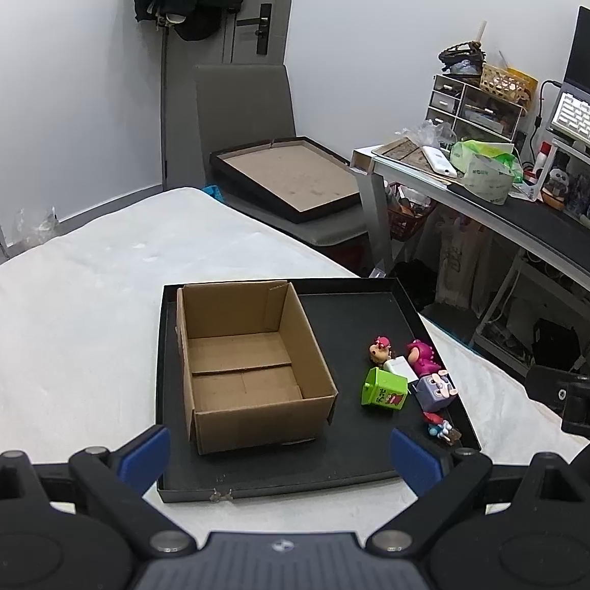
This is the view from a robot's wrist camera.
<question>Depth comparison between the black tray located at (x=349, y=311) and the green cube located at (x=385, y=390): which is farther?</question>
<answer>The black tray sits farther back.</answer>
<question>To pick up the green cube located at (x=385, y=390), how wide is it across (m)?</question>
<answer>Something like 0.059m.</answer>
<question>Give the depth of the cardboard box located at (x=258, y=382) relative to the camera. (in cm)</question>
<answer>Close to 50.4cm.</answer>
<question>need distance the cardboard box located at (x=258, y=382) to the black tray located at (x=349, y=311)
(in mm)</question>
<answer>~220mm</answer>
